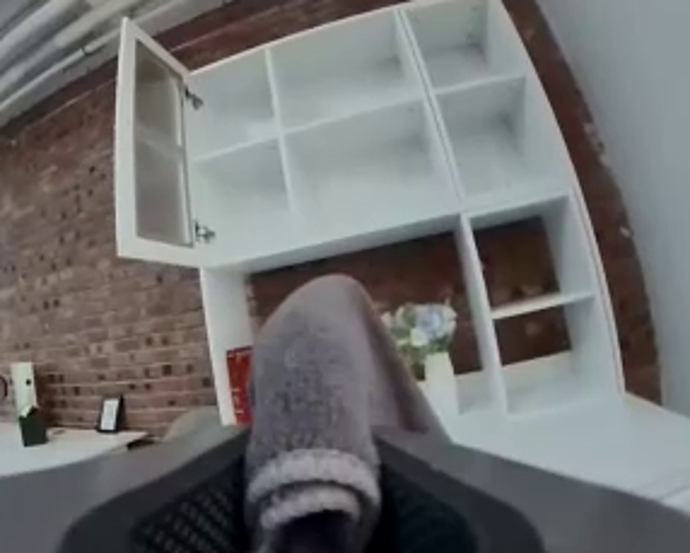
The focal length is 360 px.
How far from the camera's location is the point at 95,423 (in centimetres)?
133.3

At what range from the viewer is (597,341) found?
812 mm

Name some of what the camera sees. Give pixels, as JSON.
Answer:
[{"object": "grey cloth", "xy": [317, 399]}]

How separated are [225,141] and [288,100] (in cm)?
28.6

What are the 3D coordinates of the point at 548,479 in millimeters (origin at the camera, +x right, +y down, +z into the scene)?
(46, 46, 72)

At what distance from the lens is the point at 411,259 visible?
116.4cm

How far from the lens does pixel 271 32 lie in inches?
51.97

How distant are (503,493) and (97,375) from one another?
5.648 ft

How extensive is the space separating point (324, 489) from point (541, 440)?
0.741 metres

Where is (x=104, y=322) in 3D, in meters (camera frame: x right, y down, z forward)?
(-1.006, 0.211, 1.358)

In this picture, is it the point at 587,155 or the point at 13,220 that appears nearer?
the point at 587,155

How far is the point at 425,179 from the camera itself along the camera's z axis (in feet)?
3.647

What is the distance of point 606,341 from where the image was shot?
768mm

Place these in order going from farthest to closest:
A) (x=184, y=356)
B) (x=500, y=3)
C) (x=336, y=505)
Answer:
(x=184, y=356), (x=500, y=3), (x=336, y=505)

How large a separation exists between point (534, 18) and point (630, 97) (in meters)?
0.576

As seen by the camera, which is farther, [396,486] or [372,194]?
[372,194]

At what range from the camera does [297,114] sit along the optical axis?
116.5cm

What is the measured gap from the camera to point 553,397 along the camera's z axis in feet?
2.721
